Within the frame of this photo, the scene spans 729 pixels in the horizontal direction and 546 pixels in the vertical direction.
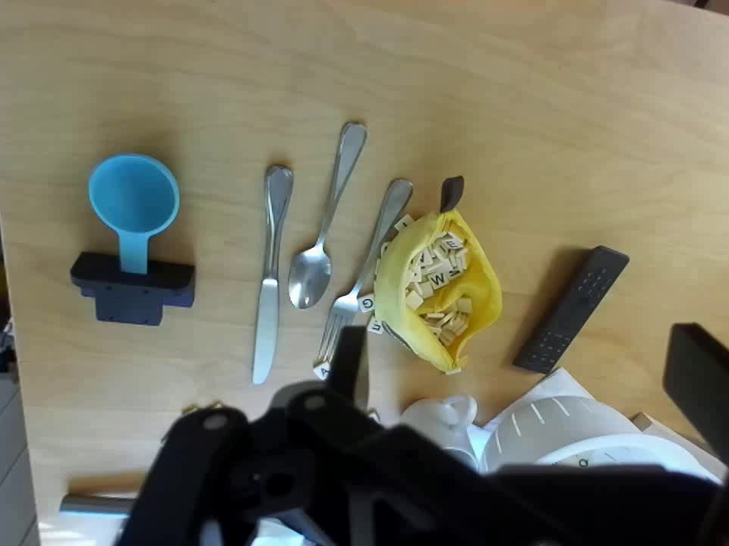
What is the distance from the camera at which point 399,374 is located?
0.658 m

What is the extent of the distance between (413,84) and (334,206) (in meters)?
0.138

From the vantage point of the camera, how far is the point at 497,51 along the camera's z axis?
1.655 ft

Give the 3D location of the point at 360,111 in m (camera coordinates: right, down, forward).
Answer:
(-0.003, -0.149, 0.518)

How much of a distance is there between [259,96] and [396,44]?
0.428 ft

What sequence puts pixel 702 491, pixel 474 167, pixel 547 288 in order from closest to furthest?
pixel 702 491 → pixel 474 167 → pixel 547 288

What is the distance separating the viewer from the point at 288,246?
571mm

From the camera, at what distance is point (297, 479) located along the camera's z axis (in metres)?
0.115

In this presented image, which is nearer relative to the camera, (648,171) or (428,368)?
(648,171)

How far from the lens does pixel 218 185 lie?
1.763 feet

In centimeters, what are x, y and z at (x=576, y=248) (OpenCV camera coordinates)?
(23.7, -2.8, 60.4)

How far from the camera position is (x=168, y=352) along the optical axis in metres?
0.610

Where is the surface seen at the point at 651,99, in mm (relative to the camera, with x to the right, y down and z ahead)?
(287, -174, 534)

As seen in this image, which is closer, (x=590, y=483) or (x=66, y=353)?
(x=590, y=483)

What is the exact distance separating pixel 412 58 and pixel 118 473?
0.561 meters

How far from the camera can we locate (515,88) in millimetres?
520

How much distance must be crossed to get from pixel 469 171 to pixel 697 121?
24.4 centimetres

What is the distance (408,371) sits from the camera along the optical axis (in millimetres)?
657

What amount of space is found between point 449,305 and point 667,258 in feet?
0.879

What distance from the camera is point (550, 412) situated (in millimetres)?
642

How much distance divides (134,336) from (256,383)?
13.5 centimetres

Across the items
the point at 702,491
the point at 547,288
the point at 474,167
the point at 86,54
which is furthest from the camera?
the point at 547,288

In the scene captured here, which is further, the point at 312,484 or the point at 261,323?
the point at 261,323
